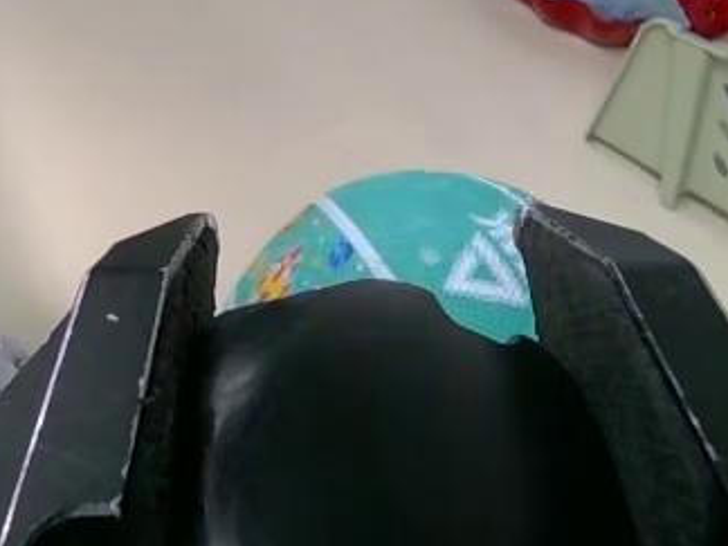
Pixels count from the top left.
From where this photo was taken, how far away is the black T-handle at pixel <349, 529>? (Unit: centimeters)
6.8
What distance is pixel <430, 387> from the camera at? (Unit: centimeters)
7.8
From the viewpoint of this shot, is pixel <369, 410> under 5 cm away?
No
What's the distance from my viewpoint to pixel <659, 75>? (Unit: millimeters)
563
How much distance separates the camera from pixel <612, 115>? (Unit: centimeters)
60.5
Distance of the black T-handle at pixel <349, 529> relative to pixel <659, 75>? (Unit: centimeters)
54.9
